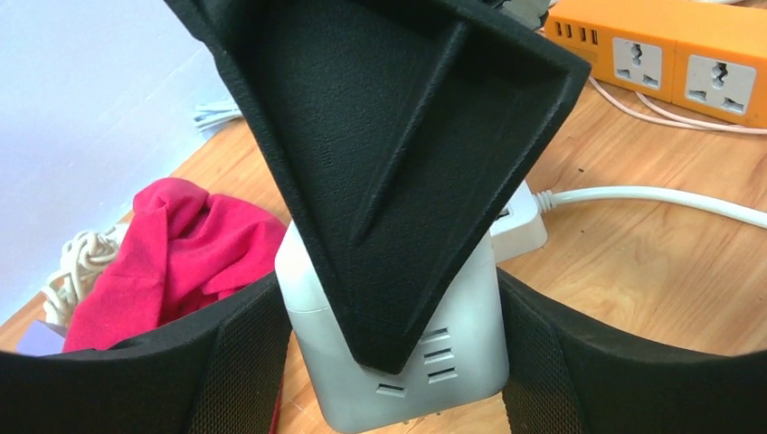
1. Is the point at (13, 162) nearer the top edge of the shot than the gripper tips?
Yes.
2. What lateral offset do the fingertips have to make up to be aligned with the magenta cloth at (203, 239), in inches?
Should be 6 in to the left.
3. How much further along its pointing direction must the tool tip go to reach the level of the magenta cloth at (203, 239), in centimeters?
Looks like 10 cm.
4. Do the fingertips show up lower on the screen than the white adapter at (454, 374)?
No.
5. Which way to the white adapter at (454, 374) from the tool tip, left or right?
My answer: right.
